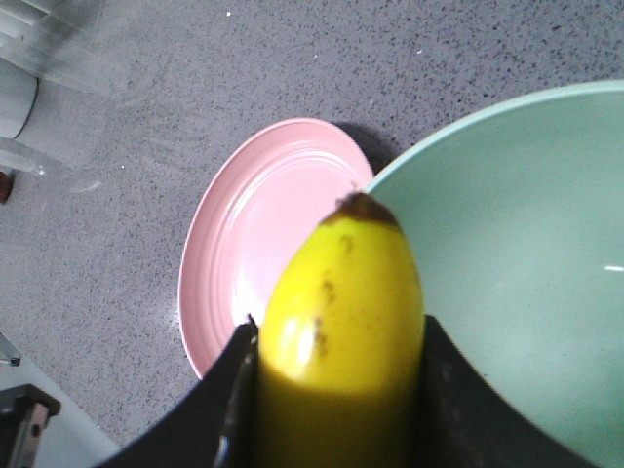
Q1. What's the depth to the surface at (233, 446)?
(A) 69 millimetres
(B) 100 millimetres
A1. (A) 69 millimetres

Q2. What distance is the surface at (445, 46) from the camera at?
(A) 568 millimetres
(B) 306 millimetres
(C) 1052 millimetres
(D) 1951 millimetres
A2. (B) 306 millimetres

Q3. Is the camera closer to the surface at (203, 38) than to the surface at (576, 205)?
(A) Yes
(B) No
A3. (B) No

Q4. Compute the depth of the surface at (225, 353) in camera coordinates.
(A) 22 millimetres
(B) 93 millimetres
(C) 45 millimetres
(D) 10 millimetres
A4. (B) 93 millimetres

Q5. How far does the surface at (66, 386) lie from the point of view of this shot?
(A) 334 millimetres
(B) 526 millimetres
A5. (B) 526 millimetres

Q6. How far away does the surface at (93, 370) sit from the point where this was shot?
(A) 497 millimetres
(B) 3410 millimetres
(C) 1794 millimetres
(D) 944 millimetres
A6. (A) 497 millimetres

